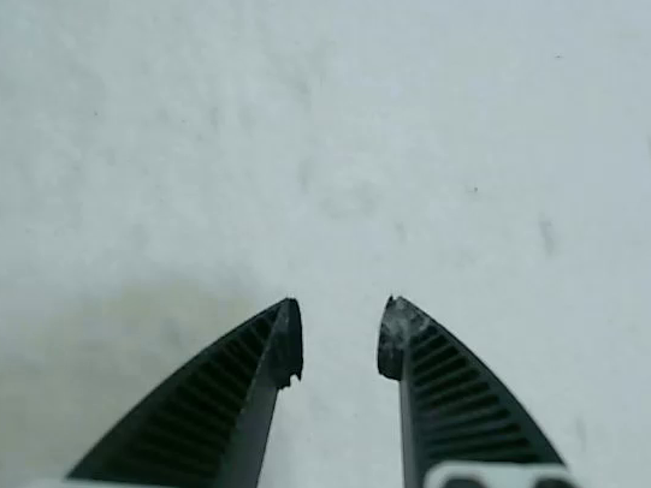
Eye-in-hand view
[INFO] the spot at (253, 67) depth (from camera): 193 mm
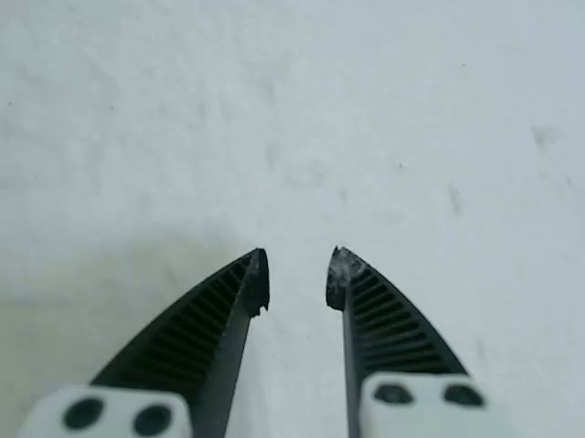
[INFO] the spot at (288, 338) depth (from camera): 172 mm
